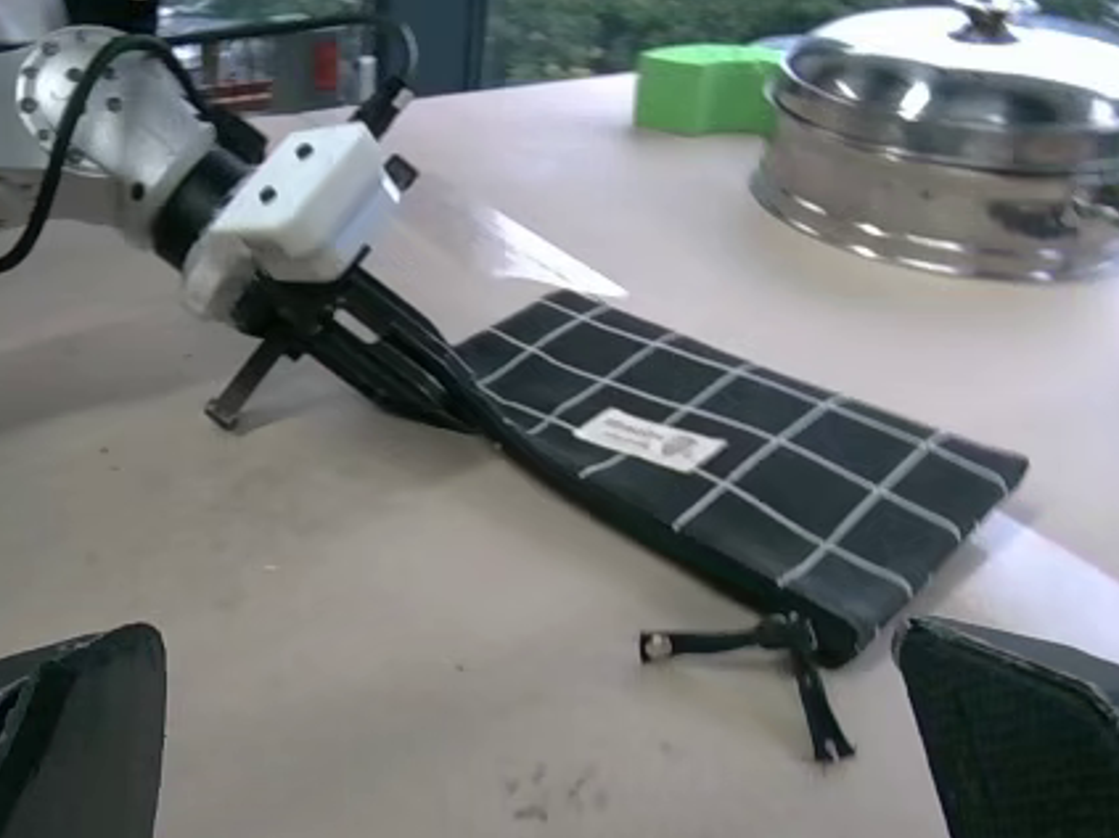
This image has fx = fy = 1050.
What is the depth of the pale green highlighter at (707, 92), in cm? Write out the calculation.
Real size ~ 5.4 cm
Edges: (707, 134), (709, 47)
Size in the image = sqrt((709 - 707)**2 + (134 - 47)**2) = 87 px
Depth = focal length * real size / size in the image = 1050 * 5.4 / 87 = 65.2 cm
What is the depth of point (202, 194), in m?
0.34
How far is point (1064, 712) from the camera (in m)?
0.08
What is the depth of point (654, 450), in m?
0.35
